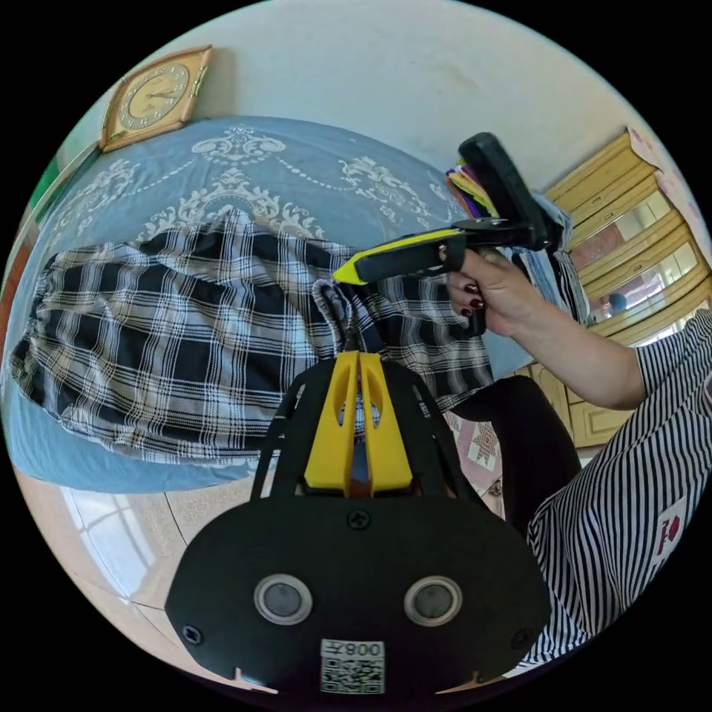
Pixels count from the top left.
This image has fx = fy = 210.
What's the distance from my viewpoint to the spot at (288, 351)?
1. 22.2 centimetres
2. 15.4 centimetres

1. 22.2 centimetres

Could you check which is nearer to the camera, the spot at (465, 440) or the spot at (199, 288)?
1. the spot at (465, 440)
2. the spot at (199, 288)

2. the spot at (199, 288)

From where the camera is, is the spot at (463, 437) the more distant one compared to the spot at (365, 208)?
1. Yes
2. No

1. Yes

I'm wondering how far the spot at (437, 293) is from the spot at (465, 440).
1. 180.1 centimetres
2. 104.3 centimetres
3. 35.0 centimetres
4. 60.4 centimetres

2. 104.3 centimetres

